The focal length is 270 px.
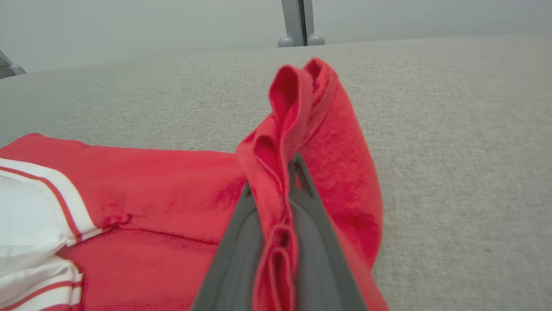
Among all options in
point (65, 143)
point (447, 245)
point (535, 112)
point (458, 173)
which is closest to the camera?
point (447, 245)

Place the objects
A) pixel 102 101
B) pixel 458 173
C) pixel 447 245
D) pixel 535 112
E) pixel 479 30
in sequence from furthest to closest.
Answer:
pixel 479 30, pixel 102 101, pixel 535 112, pixel 458 173, pixel 447 245

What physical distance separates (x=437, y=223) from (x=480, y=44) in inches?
9.15

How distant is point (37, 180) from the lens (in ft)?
0.642

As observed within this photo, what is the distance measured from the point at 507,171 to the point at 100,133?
1.083 ft

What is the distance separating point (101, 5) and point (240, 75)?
1.935 feet

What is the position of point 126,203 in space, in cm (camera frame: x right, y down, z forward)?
(-9.7, 3.1, 17.3)

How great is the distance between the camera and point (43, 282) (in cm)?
15.2

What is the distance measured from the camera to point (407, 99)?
212 millimetres

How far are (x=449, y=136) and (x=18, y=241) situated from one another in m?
0.291

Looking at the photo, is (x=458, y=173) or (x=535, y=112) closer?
(x=458, y=173)

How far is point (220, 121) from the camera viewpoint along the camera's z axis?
23.2cm

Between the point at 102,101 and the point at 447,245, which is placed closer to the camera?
the point at 447,245

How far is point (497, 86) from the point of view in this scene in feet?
0.678

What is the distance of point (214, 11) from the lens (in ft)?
1.899

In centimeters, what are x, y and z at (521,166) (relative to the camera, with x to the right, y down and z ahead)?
(15.3, 0.7, 15.6)

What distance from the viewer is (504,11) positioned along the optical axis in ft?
1.474

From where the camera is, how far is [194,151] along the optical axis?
203 mm

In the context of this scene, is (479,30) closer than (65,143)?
No

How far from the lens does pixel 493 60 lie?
0.768 ft

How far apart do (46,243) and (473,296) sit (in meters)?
0.237

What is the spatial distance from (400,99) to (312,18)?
0.419m

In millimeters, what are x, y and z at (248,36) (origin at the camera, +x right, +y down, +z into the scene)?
(-65, -283, 608)
